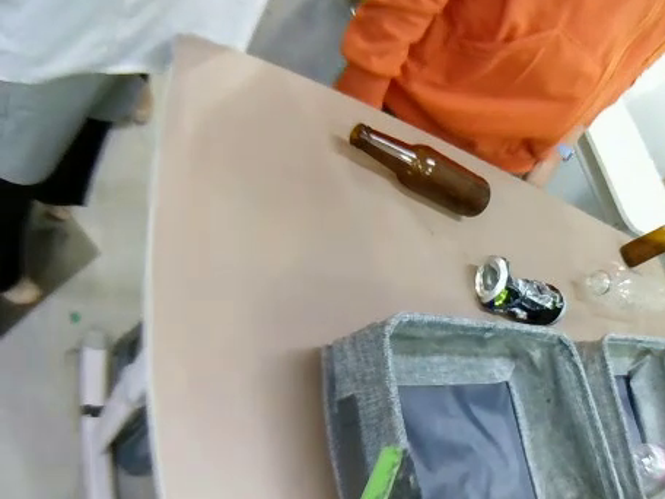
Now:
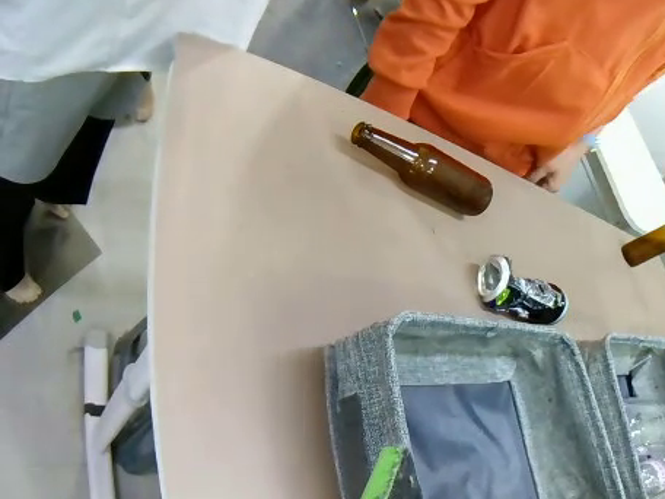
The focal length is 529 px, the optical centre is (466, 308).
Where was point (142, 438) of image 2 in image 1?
[139, 440]
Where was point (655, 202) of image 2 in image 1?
[654, 203]
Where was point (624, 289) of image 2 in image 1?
[623, 290]
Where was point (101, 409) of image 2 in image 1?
[99, 410]
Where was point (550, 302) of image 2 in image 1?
[548, 303]
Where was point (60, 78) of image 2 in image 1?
[59, 79]
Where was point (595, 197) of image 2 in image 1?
[593, 197]
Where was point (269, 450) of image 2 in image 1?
[267, 450]
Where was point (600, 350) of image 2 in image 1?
[597, 351]
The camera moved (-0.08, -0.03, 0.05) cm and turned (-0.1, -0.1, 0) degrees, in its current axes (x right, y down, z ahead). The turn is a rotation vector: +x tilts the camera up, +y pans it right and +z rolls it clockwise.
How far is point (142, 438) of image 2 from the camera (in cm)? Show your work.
In image 1: (139, 440)
Lens distortion: too large to triangulate
Depth ≈ 86.4 cm
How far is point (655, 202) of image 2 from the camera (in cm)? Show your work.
In image 1: (654, 203)
Lens distortion: too large to triangulate
Depth ≈ 153.9 cm
